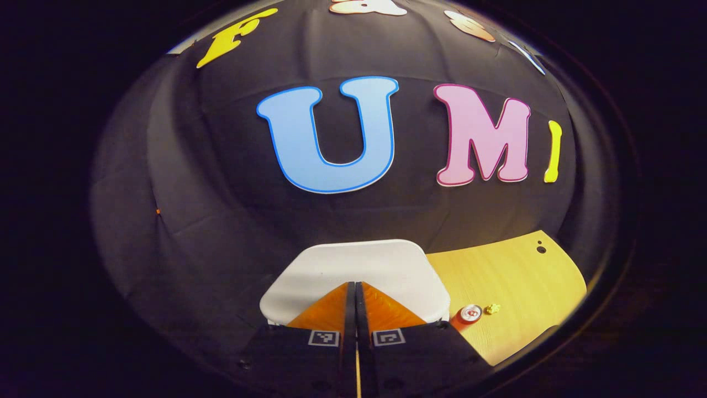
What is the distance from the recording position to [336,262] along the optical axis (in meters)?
0.24

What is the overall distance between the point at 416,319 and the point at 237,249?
2.178 ft

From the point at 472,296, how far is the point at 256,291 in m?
0.81

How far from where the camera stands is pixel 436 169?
1.301 feet

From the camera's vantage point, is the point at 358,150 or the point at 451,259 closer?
the point at 358,150

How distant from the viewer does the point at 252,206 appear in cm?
48.8

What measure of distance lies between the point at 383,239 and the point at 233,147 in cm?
55.1

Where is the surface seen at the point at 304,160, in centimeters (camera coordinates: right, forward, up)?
(-12.0, 40.6, 11.9)

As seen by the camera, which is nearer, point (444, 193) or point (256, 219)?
point (444, 193)

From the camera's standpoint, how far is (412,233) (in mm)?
522

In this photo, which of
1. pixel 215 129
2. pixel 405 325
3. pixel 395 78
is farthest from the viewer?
pixel 215 129

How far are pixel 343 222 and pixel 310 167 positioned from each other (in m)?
0.20

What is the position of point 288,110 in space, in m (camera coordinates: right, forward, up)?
(-0.156, 0.346, 0.252)

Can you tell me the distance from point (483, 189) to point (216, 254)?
91.0 cm

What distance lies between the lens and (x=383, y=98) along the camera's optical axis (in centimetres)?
32.4

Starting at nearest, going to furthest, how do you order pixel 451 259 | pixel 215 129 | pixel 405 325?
1. pixel 405 325
2. pixel 215 129
3. pixel 451 259

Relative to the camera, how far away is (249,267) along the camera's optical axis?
0.57 m

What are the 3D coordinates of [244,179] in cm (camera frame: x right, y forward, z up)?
(-32.3, 44.6, 8.1)

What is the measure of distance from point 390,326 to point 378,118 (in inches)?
15.77

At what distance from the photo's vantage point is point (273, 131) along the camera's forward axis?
1.225ft

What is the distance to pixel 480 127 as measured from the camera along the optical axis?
0.32 meters

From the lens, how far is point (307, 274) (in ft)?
0.72

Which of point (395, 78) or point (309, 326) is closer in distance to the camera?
point (309, 326)
